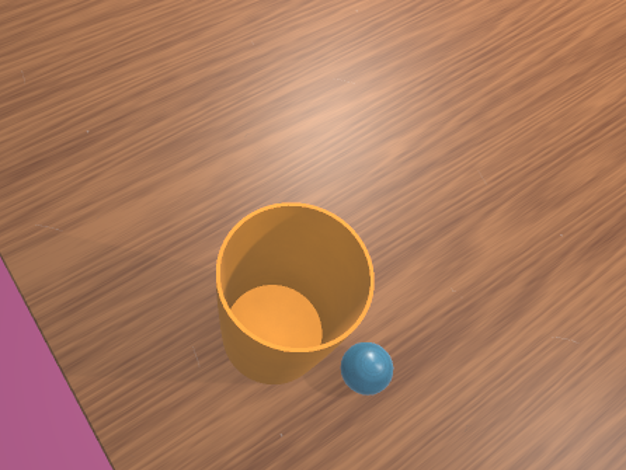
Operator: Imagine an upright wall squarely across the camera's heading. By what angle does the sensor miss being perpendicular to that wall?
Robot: 27°
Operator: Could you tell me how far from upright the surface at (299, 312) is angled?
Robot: 90°
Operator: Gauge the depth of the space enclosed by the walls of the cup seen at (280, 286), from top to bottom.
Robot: 14.1 cm
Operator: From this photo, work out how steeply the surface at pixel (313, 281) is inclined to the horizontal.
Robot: 88°
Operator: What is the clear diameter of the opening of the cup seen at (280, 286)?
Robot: 9.3 cm
